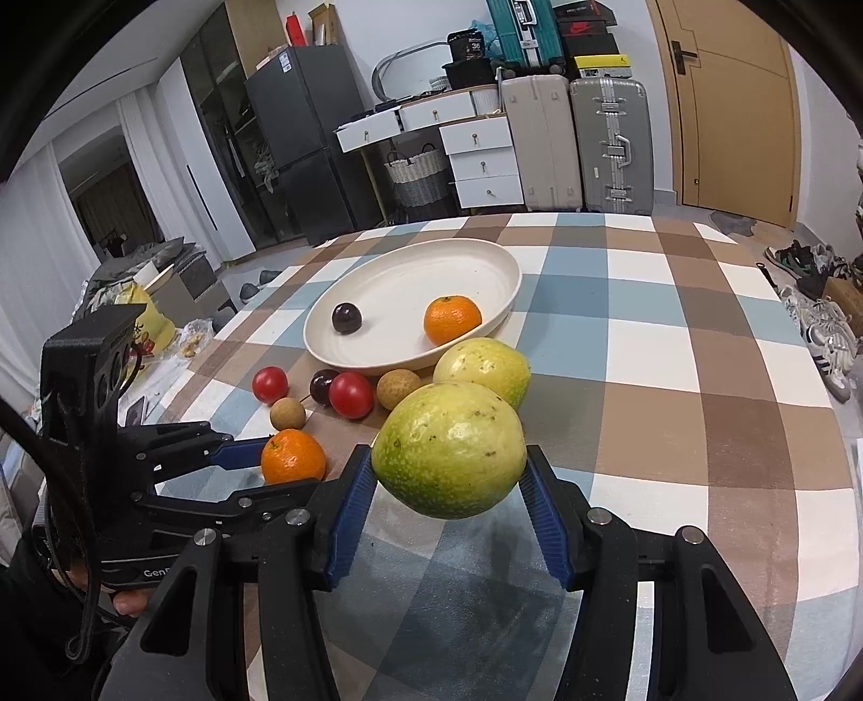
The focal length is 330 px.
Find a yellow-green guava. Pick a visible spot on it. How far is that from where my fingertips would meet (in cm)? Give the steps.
Where the fingertips would meet: pixel (450, 463), depth ~ 12.9 cm
Yellow-green guava: pixel (451, 456), depth ~ 8.4 cm
Forward = object depth - fingertip depth = 8.4 - 12.9 = -4.5 cm
Right of the fingertips ~ 0.0 cm
Down from the fingertips ~ -1.5 cm
Distance = sqrt(forward**2 + right**2 + down**2) = sqrt((-4.5)**2 + 0.0**2 + (-1.5)**2) = 4.7 cm
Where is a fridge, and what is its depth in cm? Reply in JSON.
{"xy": [302, 141], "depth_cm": 174.9}
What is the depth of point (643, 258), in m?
0.277
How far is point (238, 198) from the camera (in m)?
2.525
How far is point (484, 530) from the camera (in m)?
0.144
